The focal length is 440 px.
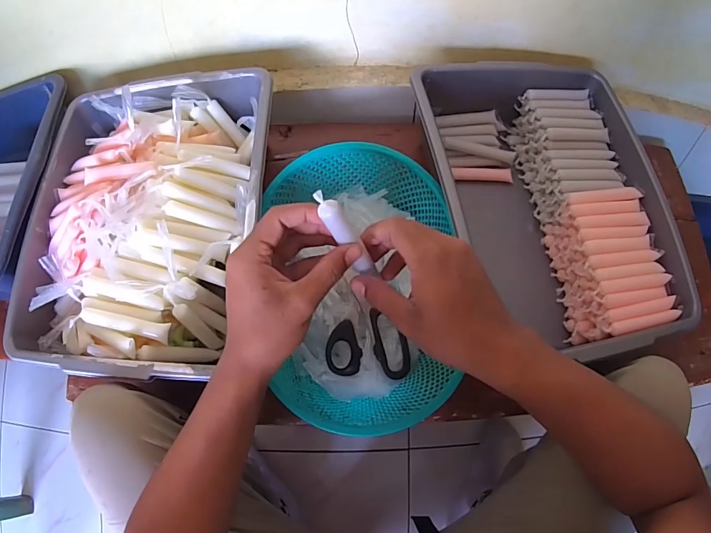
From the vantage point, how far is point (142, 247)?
440 millimetres

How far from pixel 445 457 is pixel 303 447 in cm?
25.9

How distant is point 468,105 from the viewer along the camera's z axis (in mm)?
575

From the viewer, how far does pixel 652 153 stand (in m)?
0.656

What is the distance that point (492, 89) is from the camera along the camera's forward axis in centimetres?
56.0

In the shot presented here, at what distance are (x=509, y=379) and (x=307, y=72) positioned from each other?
1.706 ft

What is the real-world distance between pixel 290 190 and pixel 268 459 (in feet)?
1.637

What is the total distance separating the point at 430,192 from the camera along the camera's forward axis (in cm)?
49.7

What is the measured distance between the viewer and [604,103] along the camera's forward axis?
53.5 centimetres

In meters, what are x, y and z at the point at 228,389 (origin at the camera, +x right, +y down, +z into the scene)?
(-0.095, 0.092, 0.312)

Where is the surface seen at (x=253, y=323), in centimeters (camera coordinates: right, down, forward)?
(-7.4, 4.1, 31.1)

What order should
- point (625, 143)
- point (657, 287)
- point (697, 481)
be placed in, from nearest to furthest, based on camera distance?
point (697, 481), point (657, 287), point (625, 143)

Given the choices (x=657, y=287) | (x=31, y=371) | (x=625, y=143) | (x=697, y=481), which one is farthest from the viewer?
(x=31, y=371)

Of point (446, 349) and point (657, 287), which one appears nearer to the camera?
point (446, 349)

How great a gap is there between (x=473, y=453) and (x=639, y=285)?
435 millimetres

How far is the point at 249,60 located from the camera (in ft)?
1.979

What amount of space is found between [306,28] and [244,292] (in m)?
0.427

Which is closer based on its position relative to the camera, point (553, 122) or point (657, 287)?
point (657, 287)

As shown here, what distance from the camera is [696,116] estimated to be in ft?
2.100

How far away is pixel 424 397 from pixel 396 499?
40.8 centimetres

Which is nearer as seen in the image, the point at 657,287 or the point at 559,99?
the point at 657,287

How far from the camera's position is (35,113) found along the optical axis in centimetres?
58.9

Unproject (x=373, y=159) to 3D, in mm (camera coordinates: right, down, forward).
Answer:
(22, -124, 501)
